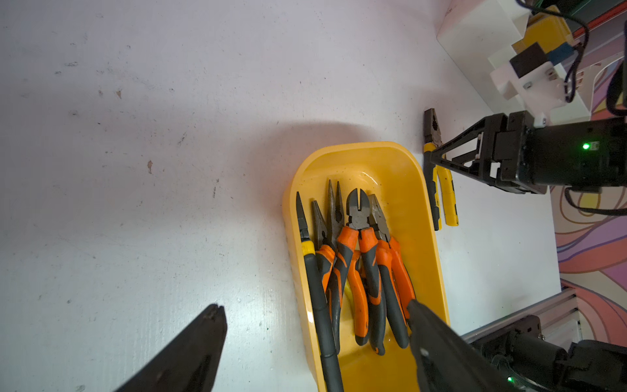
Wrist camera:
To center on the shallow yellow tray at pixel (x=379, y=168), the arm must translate right.
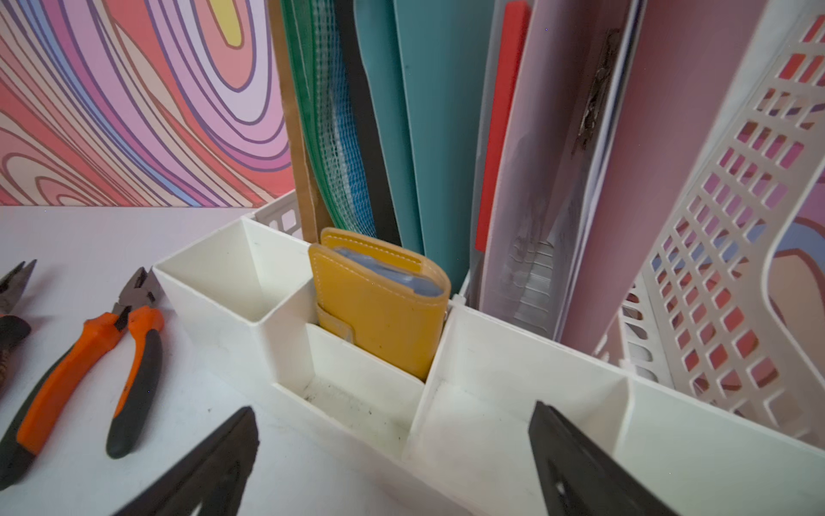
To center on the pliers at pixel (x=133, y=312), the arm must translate left.
